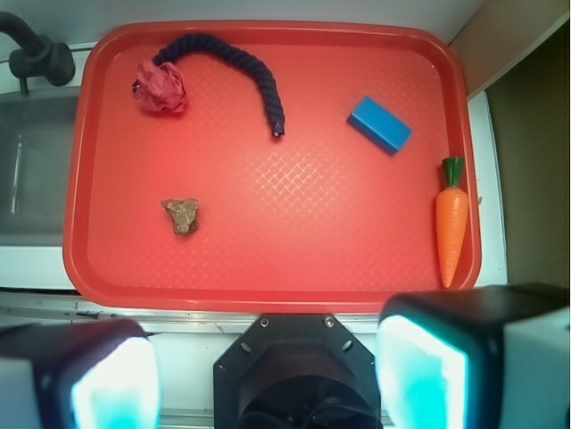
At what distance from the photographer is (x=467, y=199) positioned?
27.9 centimetres

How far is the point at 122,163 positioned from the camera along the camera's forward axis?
0.30 metres

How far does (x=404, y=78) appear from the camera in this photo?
31.7cm

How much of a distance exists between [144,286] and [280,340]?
0.471ft

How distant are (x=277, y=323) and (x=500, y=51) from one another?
339 millimetres

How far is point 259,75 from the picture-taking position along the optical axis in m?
0.31

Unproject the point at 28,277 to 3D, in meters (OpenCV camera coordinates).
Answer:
(-0.257, 0.062, 0.292)

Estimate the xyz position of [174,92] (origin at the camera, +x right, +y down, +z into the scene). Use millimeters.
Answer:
(-94, -123, 282)

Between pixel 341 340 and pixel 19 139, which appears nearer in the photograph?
pixel 341 340

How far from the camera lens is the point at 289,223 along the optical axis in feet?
0.98

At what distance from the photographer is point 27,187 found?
303 mm

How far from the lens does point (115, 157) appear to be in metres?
0.30

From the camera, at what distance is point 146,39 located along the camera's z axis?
0.31 metres

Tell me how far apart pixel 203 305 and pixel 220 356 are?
48mm

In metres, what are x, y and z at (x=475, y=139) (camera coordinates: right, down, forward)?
(0.225, -0.087, 0.310)

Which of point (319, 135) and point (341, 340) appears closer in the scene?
point (341, 340)

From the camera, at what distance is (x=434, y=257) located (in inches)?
11.59

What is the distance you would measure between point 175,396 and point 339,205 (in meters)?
0.25

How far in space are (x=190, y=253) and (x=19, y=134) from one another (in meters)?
0.24

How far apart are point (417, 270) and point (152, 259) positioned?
268mm
